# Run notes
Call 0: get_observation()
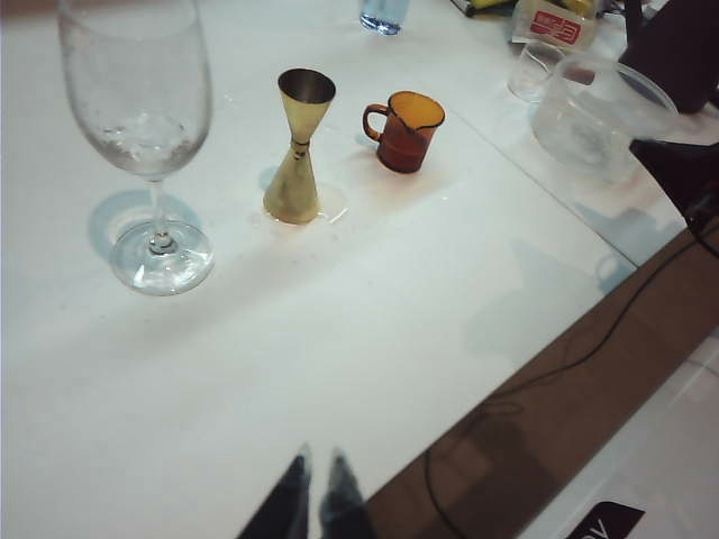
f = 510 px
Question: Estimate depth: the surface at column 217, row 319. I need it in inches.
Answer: 15.0

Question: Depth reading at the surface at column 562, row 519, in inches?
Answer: 13.6

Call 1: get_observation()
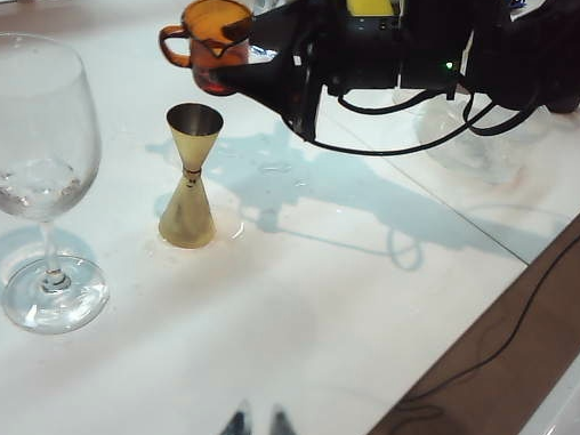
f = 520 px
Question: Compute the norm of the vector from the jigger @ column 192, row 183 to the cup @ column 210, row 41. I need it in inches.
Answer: 4.6

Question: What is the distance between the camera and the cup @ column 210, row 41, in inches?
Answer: 16.9

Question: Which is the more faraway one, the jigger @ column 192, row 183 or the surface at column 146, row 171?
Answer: surface at column 146, row 171

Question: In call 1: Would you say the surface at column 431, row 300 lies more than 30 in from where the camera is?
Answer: nope

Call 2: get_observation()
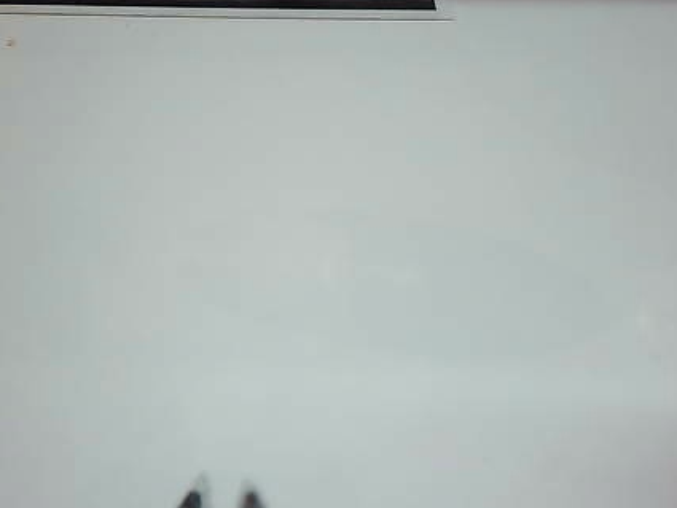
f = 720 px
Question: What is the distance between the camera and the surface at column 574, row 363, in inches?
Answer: 10.6

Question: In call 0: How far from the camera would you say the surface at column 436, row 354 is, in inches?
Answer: 16.1

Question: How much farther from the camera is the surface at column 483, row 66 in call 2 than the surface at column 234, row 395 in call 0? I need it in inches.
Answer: 4.0

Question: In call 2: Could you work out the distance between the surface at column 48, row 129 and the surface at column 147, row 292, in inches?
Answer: 5.7

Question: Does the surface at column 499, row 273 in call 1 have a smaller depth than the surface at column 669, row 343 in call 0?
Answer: yep

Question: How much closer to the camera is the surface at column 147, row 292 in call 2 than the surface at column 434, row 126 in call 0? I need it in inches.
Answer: 8.0

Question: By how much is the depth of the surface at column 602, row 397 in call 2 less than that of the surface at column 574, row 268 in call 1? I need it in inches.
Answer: 55.5

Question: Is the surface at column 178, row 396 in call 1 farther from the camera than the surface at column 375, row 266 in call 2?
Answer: yep

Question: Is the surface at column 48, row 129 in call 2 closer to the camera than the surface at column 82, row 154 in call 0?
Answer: yep

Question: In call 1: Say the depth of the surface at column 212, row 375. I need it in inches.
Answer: 15.4

